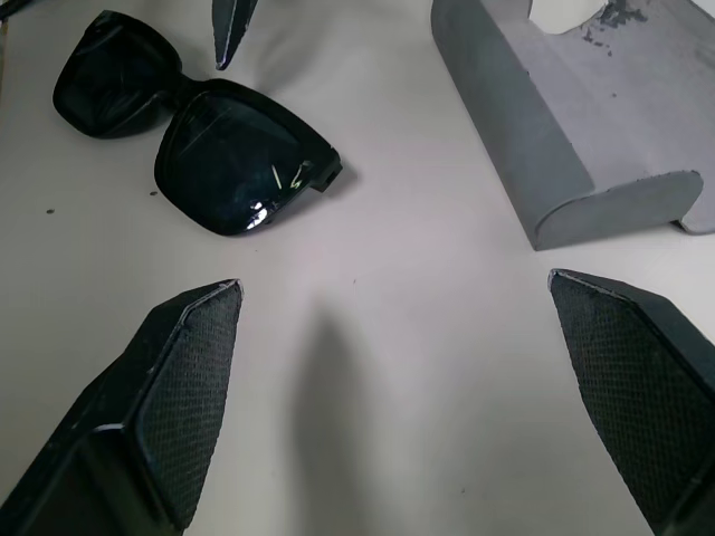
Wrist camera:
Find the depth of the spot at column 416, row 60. Estimated at 22.8 centimeters.
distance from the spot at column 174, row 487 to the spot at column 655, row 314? Looks like 7.8 centimeters.
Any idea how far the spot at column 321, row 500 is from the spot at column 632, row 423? I get 7.5 centimeters.
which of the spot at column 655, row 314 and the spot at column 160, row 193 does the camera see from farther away I think the spot at column 160, row 193.
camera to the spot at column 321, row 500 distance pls About 11.2 centimeters.
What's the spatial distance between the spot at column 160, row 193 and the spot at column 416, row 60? Roughly 14.4 centimeters in a straight line.
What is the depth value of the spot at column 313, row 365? I'd estimate 13.2 centimeters.
